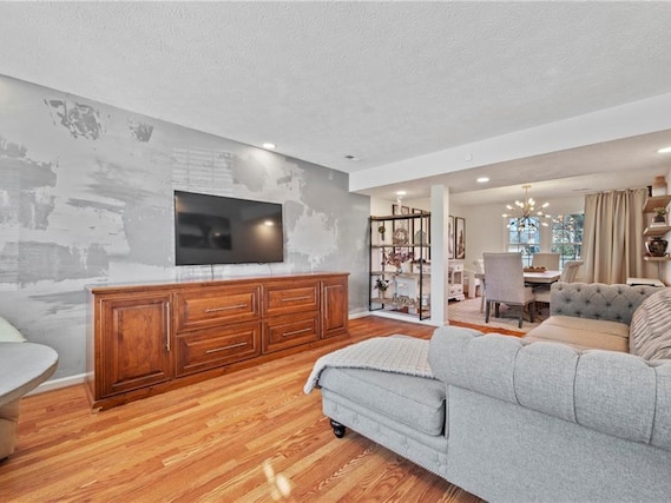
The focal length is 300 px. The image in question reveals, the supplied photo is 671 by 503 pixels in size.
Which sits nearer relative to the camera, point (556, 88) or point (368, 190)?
point (556, 88)

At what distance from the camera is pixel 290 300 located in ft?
10.8

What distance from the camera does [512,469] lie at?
1125 mm

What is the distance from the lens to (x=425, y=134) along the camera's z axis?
3.32 meters

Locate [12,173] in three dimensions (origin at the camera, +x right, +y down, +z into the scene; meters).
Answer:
(-2.42, -0.58, 2.24)

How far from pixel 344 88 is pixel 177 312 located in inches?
88.8

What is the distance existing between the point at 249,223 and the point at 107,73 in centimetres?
179

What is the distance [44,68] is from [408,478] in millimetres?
3477

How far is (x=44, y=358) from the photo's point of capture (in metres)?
1.26

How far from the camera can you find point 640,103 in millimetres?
2510

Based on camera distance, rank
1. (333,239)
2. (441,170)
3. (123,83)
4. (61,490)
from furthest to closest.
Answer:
1. (333,239)
2. (441,170)
3. (123,83)
4. (61,490)

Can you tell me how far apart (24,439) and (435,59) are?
11.4 ft

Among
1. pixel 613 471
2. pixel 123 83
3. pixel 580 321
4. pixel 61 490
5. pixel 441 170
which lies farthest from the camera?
pixel 441 170

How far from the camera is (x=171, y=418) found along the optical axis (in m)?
2.04

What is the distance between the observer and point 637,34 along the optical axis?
177cm

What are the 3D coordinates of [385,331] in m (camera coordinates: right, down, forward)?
(0.69, 1.11, 4.21)

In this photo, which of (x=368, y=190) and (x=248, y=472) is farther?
(x=368, y=190)

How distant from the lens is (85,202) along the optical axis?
2.53m

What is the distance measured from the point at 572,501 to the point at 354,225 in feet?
14.1

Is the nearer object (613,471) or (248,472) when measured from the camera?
(613,471)

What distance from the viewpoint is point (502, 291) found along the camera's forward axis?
4.46m

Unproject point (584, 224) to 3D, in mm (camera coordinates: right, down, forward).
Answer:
(5138, -563, 6307)

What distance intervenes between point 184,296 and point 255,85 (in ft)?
5.87
